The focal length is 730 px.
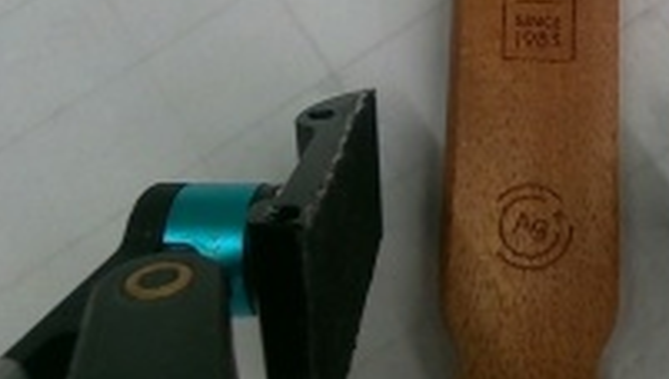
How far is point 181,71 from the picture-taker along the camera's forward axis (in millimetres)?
121

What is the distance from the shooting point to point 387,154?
112mm

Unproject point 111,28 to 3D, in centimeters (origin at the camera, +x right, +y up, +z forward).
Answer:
(-3.6, 2.7, 12.4)

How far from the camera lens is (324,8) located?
11.7cm

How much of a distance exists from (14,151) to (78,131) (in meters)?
0.010

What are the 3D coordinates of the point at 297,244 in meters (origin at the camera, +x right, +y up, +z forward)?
(-0.003, -0.005, 0.067)

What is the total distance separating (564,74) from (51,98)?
0.081 m

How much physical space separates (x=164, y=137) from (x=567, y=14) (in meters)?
0.065

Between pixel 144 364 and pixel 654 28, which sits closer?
pixel 144 364

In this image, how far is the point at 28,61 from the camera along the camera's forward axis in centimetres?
12.6

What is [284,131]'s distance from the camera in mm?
116

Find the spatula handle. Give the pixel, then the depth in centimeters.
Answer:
(537, 104), 10.0 centimeters

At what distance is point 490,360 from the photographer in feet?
0.320

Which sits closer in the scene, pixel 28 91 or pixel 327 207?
pixel 327 207

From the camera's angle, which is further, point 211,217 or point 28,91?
point 28,91

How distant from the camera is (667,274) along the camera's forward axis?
0.102 metres

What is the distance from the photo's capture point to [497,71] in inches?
4.00

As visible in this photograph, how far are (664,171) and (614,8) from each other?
2.6 centimetres
